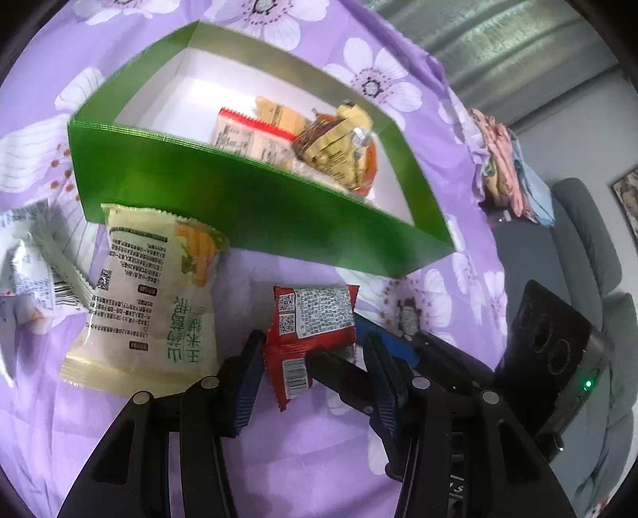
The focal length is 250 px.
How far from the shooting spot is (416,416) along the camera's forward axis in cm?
6.7

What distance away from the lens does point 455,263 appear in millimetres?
388

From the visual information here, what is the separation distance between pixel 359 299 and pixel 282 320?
92 mm

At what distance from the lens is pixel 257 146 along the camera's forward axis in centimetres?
14.5

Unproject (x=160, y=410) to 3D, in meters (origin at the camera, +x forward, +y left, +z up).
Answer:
(0.062, 0.053, -0.047)

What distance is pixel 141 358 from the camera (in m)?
0.076

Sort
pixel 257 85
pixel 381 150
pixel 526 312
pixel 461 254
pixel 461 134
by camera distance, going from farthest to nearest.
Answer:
1. pixel 461 134
2. pixel 461 254
3. pixel 381 150
4. pixel 257 85
5. pixel 526 312

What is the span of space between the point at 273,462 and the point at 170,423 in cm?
7.3

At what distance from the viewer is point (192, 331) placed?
97 mm

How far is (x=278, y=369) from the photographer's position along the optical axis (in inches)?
4.41

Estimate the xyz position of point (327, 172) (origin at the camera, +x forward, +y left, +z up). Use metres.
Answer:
(0.167, -0.008, 0.072)

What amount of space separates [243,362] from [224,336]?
0.125ft

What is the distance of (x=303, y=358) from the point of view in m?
0.119

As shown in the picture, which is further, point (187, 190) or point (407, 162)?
point (407, 162)

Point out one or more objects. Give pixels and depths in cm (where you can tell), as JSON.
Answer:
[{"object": "crumpled white wrapper", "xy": [32, 267]}, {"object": "flat red-edged packet", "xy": [247, 139], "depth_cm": 14.3}, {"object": "grey sofa", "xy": [589, 255]}, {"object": "green box", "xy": [239, 211], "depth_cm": 11.3}, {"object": "purple flowered cloth", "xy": [303, 458], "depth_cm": 11.4}, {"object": "cream packet", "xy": [151, 295], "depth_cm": 8.3}]

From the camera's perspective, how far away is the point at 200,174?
0.086 m

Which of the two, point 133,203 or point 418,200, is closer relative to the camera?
point 133,203

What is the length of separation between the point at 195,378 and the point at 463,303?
0.393 meters
